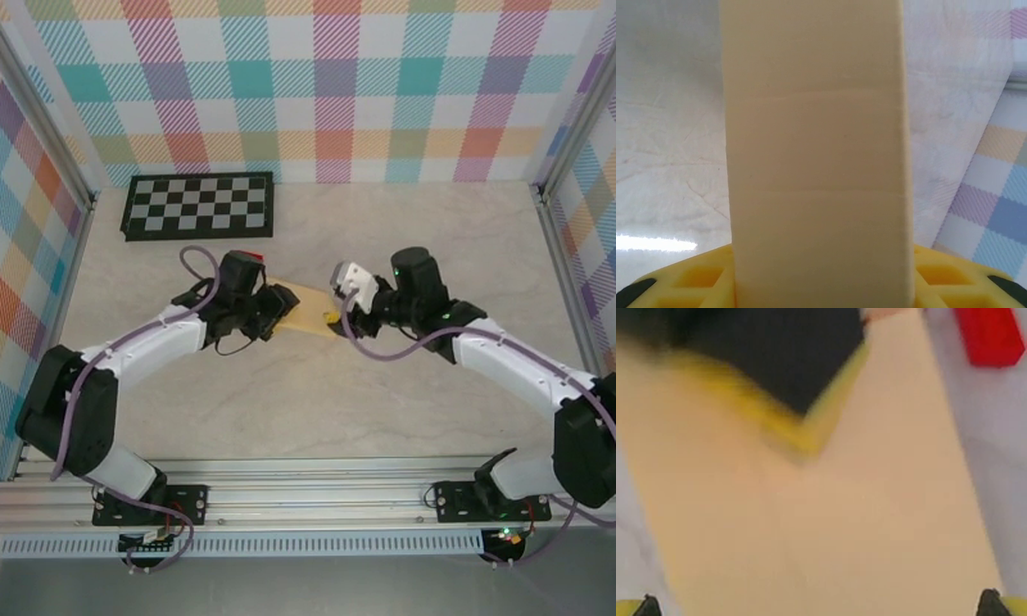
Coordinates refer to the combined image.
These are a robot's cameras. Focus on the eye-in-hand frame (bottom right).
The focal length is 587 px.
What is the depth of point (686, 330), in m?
0.131
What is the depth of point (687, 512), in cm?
15.8
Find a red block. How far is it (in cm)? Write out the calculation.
Position in the image: (986, 322)
Edge pixels: (958, 331), (1015, 313)
Span in the image = √((1015 - 958)² + (331 - 313)²) = 60 px
True span ≈ 3.8 cm
Distance from the camera = focal length × true span / span in the image = 587 × 3.8 / 60 = 37.2 cm
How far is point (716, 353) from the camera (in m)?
0.130
